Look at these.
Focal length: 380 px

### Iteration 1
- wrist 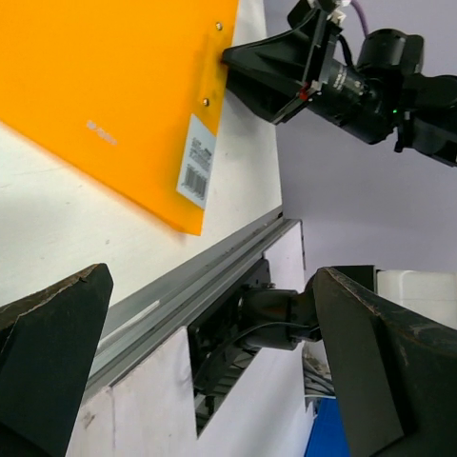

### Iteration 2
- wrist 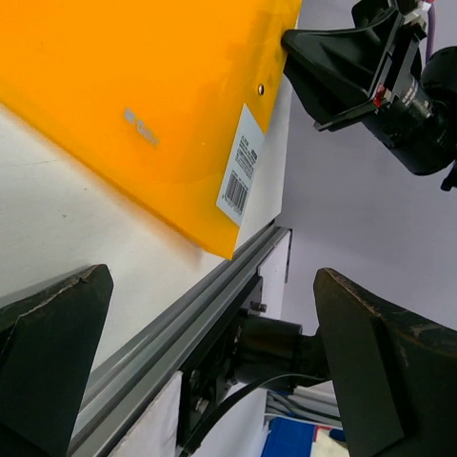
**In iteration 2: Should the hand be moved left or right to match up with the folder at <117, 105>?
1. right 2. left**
2

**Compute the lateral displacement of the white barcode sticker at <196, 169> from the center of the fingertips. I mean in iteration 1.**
Left by 2.0 cm

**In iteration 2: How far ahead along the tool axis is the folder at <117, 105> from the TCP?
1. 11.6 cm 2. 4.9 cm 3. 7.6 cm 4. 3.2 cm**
2

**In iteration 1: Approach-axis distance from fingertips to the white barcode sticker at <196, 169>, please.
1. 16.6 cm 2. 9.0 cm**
1

